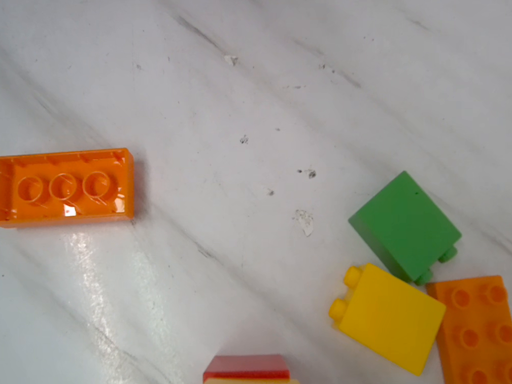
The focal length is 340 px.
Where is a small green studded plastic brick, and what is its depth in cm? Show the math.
Pixel: (401, 224)
Edge pixels: (379, 258), (437, 207)
Size in pixels = √((437 − 379)² + (258 − 207)²) = 77 px
Actual size ≈ 3.4 cm
Distance = focal length × actual size ÷ size in pixels = 340 × 3.4 ÷ 77 = 15.0 cm
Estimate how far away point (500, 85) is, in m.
0.187
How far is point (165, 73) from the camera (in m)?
0.187
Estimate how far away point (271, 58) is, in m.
0.189
